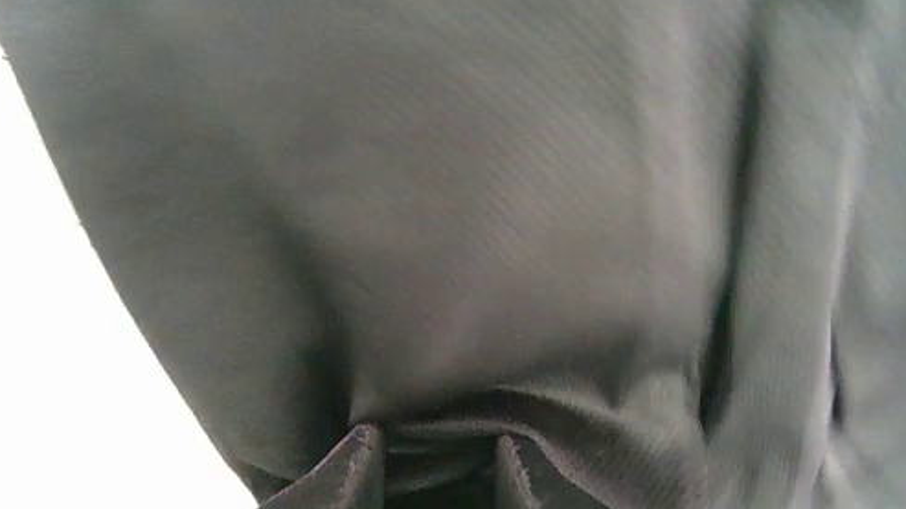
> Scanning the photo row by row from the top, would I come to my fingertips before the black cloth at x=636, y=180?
no
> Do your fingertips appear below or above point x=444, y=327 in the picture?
below
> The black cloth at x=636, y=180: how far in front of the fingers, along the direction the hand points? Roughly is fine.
about 1 cm
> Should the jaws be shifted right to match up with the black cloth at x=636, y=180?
yes
